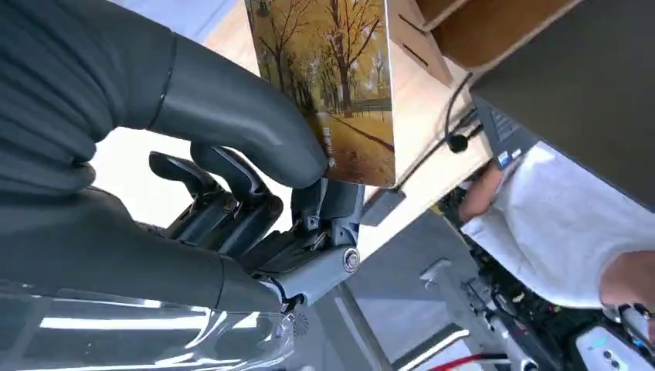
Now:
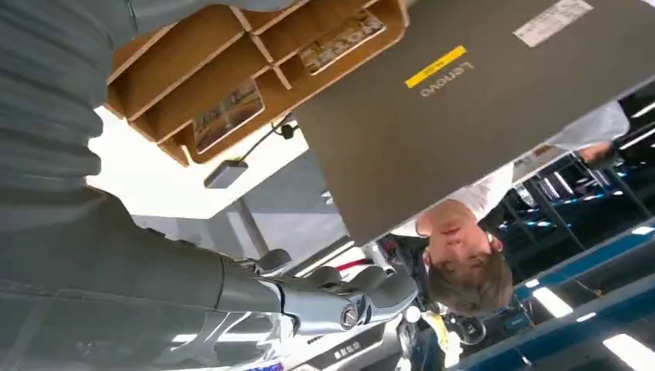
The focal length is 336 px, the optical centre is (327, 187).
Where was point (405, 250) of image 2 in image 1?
[548, 338]
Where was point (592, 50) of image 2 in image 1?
out of view
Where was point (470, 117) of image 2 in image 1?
out of view
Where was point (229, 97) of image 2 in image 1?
out of view
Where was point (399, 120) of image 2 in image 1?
out of view
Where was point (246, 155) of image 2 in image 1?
[405, 180]
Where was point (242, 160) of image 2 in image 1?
[401, 187]
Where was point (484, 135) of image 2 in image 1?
out of view
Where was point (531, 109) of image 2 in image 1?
out of view
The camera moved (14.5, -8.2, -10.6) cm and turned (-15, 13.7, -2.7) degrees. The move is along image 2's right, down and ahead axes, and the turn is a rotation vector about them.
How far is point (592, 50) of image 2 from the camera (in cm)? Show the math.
In image 1: out of view, so can't triangulate
Estimated depth ~ 31.2 cm
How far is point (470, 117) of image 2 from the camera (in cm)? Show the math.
In image 1: out of view, so can't triangulate
Estimated depth ~ 34.7 cm
